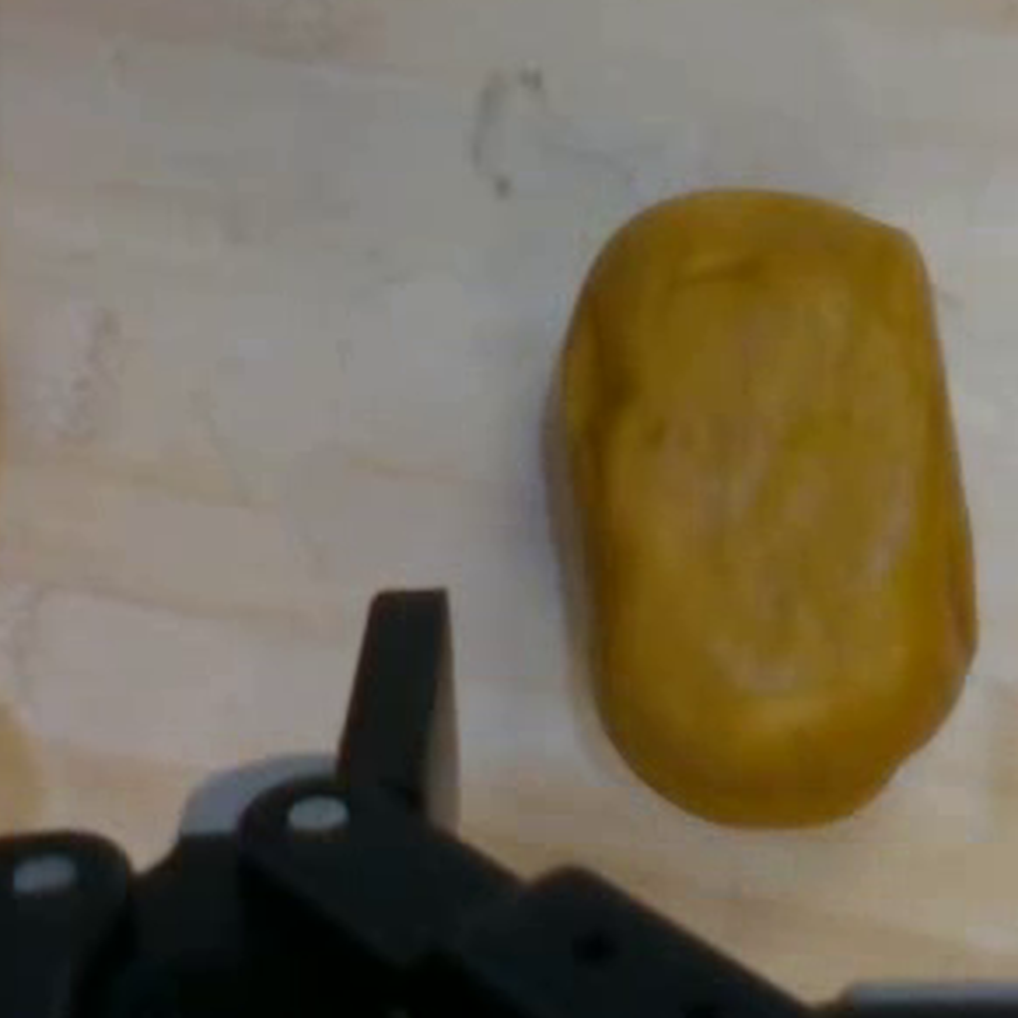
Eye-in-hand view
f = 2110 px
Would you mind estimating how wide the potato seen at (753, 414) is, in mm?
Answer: Approx. 53 millimeters.
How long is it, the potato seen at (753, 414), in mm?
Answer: Approx. 89 millimeters.
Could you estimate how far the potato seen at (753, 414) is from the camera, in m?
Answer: Approx. 0.291 meters.
